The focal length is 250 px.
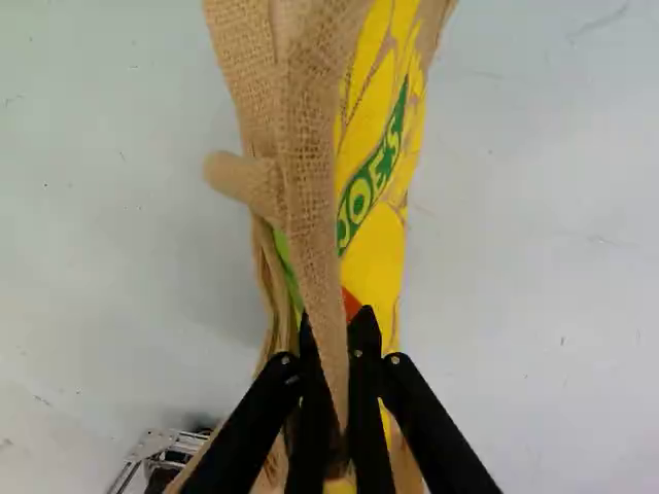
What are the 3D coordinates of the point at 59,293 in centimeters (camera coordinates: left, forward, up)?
(47.7, 40.4, -6.4)

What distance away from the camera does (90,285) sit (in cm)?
39.9

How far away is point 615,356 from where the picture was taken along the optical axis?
0.455 meters

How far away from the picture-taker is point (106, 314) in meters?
0.419

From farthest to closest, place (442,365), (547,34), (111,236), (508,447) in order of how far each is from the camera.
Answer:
(508,447) > (442,365) > (111,236) > (547,34)

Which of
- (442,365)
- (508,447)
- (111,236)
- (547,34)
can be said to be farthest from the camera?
(508,447)

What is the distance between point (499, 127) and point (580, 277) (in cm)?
28.6

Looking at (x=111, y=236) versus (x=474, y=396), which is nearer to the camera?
(x=111, y=236)

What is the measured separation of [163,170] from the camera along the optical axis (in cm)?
33.6

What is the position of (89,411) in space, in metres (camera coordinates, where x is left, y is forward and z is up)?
(0.531, 0.500, -0.328)

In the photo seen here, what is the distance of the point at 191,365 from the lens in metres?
0.460

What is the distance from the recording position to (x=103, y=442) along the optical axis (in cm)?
53.3

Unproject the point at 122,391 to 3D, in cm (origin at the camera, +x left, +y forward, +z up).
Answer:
(43.7, 48.3, -27.2)

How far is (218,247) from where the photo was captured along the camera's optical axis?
375 mm

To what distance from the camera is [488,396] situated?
0.488m

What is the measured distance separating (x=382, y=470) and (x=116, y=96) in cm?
46.2

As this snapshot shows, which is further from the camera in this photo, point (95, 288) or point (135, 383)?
point (135, 383)

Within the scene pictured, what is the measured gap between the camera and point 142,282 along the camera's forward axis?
397 millimetres

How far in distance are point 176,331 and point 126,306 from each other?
0.301 ft

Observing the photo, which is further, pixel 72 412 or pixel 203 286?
pixel 72 412

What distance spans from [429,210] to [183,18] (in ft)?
1.265

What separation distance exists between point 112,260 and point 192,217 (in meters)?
0.158
